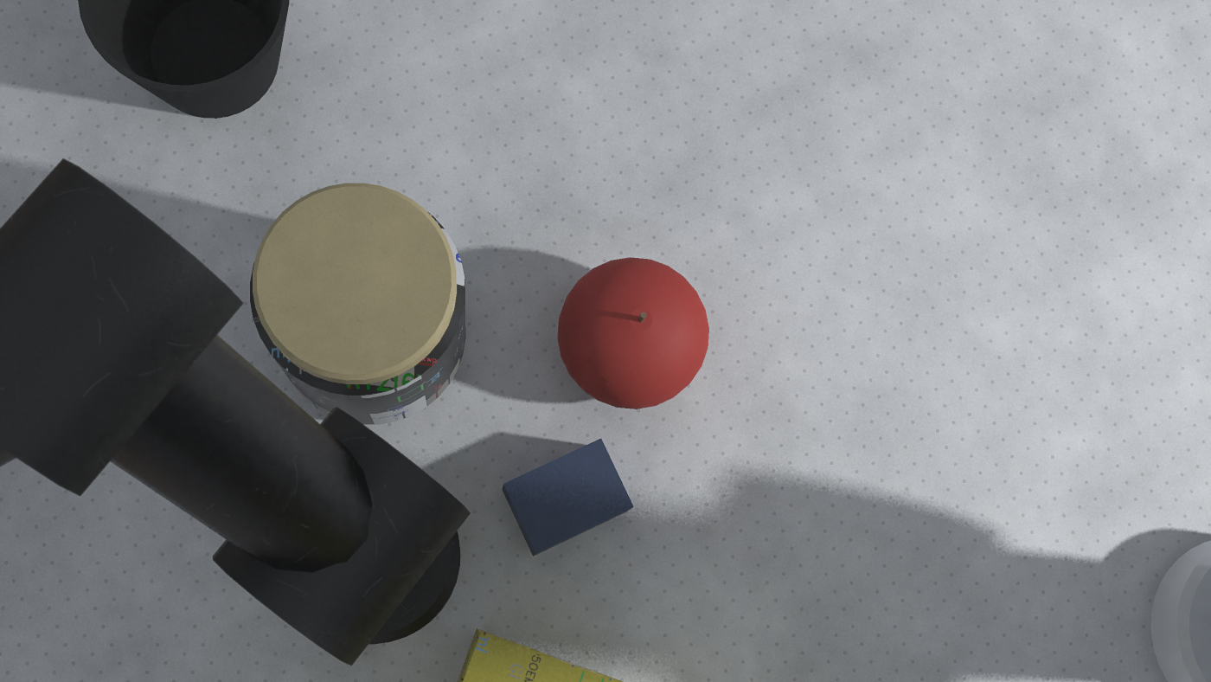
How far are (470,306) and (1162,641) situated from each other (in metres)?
0.360

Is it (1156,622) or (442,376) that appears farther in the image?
(1156,622)

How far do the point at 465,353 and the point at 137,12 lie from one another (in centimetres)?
22.0

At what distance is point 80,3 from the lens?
25.92 inches

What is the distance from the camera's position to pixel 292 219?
1.986 feet

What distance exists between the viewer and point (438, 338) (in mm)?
609

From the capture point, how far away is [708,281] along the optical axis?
0.739m

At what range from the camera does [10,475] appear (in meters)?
0.694

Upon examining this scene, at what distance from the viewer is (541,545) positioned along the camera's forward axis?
0.678 m

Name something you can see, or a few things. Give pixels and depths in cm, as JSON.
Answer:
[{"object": "jar", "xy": [361, 301], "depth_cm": 60.2}]

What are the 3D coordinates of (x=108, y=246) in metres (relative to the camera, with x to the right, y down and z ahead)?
(-0.120, -0.023, 0.369)

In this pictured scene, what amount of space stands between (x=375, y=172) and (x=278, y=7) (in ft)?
0.298

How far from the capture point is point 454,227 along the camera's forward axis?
0.733 meters

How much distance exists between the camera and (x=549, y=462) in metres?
0.685

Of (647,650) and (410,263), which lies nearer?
(410,263)

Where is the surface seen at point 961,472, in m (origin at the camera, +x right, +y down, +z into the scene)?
(0.171, 0.063, 0.733)

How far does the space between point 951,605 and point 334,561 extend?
0.349 meters

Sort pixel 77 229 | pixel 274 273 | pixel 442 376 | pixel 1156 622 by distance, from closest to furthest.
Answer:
pixel 77 229
pixel 274 273
pixel 442 376
pixel 1156 622
